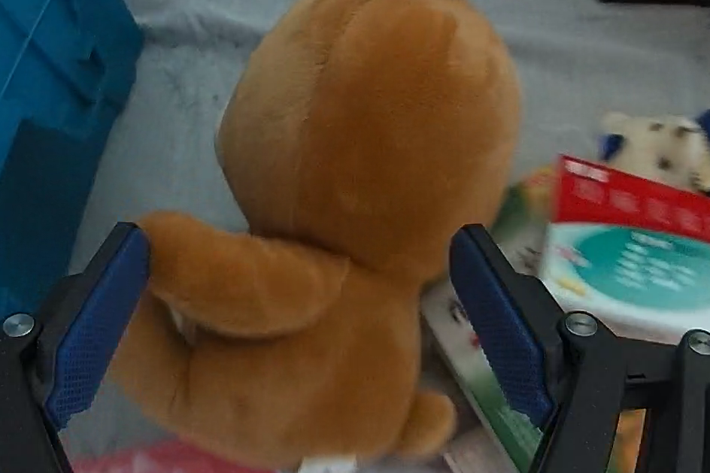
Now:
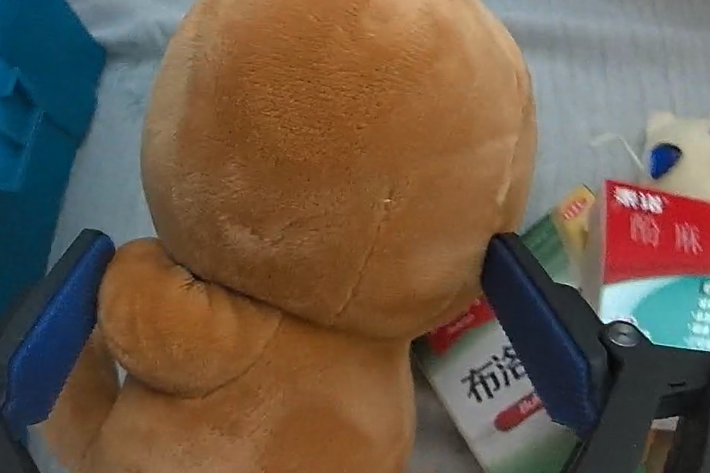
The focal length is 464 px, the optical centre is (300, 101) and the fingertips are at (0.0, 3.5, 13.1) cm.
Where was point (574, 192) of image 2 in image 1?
[539, 169]
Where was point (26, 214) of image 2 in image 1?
[85, 162]
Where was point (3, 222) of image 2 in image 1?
[72, 164]
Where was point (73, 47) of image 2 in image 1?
[118, 27]
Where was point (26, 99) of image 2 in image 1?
[99, 65]
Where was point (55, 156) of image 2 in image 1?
[98, 121]
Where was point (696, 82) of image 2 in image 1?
[652, 92]
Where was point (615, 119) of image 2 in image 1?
[576, 114]
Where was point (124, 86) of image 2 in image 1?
[159, 66]
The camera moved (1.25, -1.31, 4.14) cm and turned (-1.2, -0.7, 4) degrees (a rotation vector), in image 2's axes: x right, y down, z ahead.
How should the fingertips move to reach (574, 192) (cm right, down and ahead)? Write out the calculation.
In image 1: (539, 169)
Lens distortion: too large to triangulate
Depth ~ 13.6 cm
Right of the camera ~ 9.4 cm
Down from the camera ~ 3.1 cm
From the fingertips = (right, down, depth) - fingertips = (9.4, 3.1, 13.6) - (0.0, 3.5, 13.1) = (9.4, -0.4, 0.5) cm
Between the fingers? no
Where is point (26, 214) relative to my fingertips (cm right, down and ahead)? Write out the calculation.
In image 1: (85, 162)
Lens distortion: too large to triangulate
Depth ~ 18.9 cm
Right of the camera ~ -13.1 cm
Down from the camera ~ 5.4 cm
From the fingertips = (right, down, depth) - fingertips = (-13.1, 5.4, 18.9) - (0.0, 3.5, 13.1) = (-13.1, 1.9, 5.8) cm
Between the fingers? no
